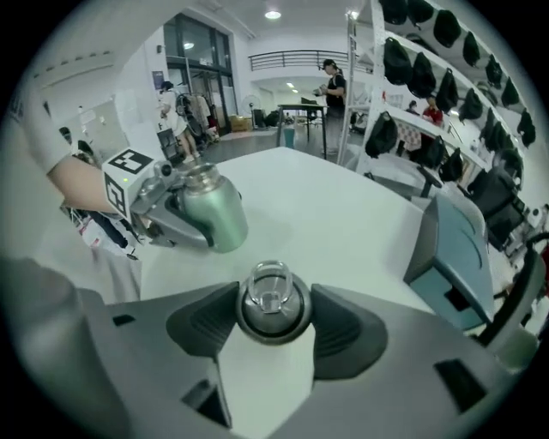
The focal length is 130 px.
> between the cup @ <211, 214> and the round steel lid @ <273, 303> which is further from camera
the cup
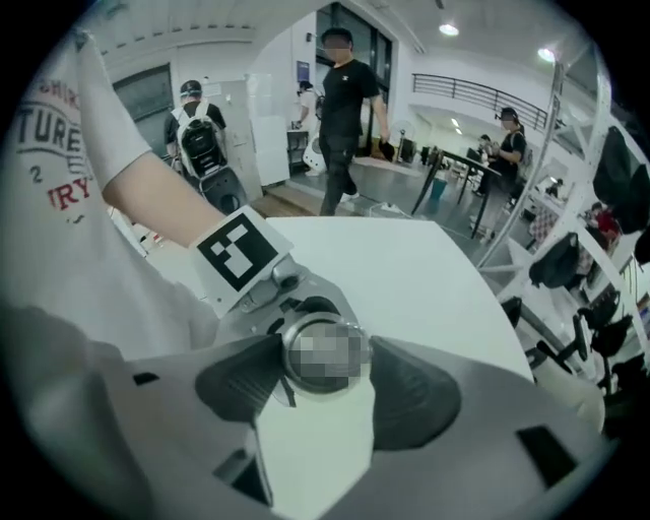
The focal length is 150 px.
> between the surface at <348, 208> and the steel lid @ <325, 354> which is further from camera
the surface at <348, 208>
